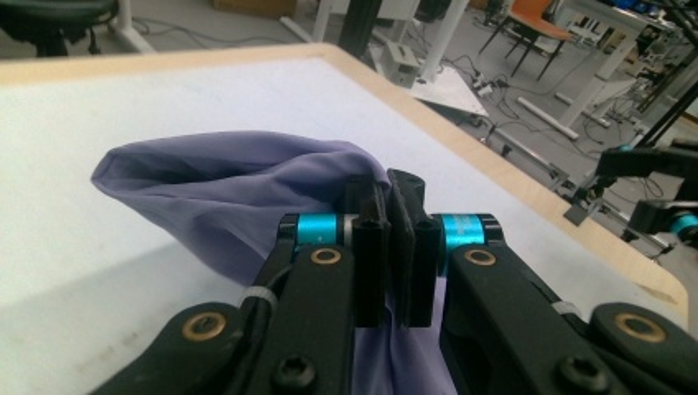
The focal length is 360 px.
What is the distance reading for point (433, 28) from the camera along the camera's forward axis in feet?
10.364

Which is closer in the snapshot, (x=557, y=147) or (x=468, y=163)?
(x=468, y=163)

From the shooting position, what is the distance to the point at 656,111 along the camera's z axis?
1173 millimetres

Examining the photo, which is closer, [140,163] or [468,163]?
[140,163]

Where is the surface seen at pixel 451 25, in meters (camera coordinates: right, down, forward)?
(0.584, -0.979, 2.025)

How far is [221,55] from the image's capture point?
448 millimetres

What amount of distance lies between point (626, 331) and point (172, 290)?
207mm

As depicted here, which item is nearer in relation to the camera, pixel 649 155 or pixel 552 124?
pixel 649 155

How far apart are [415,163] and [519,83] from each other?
3075mm

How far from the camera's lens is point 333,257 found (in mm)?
73

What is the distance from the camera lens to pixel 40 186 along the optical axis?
223 millimetres

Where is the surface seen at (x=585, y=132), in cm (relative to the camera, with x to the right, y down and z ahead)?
(170.9, -47.0, 257.0)

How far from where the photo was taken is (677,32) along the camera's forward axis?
86.1 cm

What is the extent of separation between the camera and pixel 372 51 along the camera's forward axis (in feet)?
7.001

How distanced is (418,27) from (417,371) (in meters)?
3.356

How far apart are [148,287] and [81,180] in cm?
9.8

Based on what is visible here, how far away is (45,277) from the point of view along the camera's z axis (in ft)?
0.609
